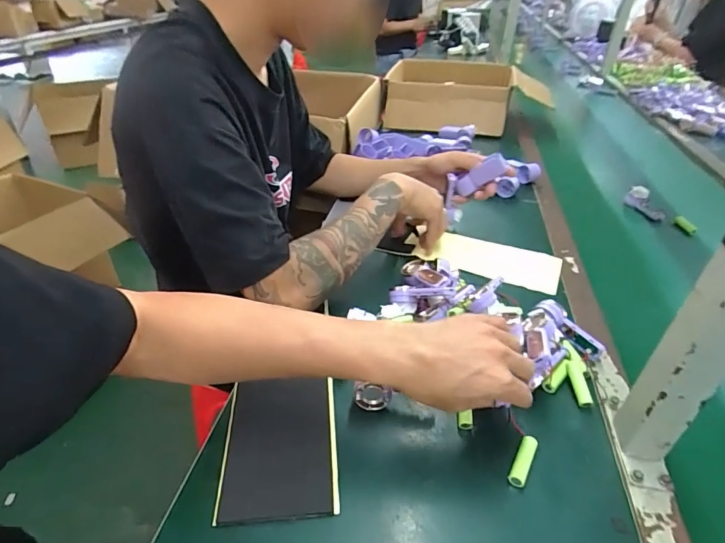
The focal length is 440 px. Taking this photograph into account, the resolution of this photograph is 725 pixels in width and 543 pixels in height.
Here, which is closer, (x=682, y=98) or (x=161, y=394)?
(x=161, y=394)

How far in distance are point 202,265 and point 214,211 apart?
83mm

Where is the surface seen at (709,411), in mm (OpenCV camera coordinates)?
(399, 162, 510)

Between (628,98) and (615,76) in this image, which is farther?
(615,76)

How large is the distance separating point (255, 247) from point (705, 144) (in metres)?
1.426

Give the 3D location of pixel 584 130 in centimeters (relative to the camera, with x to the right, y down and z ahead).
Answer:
(78.8, -49.9, 157.9)

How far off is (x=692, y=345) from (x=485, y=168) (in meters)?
0.434

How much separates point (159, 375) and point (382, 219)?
1.113 feet

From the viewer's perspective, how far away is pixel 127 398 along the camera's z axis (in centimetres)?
123.7

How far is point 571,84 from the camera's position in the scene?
1.891 meters

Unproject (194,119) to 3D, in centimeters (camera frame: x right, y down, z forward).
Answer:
(-18.4, -16.6, 48.4)

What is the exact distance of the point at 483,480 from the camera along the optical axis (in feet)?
1.338

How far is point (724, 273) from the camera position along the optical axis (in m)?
0.327

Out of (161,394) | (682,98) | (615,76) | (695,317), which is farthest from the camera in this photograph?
(615,76)

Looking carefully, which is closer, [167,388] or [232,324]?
[232,324]

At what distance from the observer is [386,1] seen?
214.2 centimetres

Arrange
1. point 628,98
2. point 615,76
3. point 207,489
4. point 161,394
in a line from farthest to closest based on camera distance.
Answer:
point 615,76 → point 628,98 → point 161,394 → point 207,489

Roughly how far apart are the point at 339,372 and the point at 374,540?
14.0cm

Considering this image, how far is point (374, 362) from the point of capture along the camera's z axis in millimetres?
374

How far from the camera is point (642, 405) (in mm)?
407

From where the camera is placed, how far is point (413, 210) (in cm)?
65.6

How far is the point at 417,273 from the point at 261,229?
0.226 meters

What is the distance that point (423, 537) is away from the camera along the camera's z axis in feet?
1.207
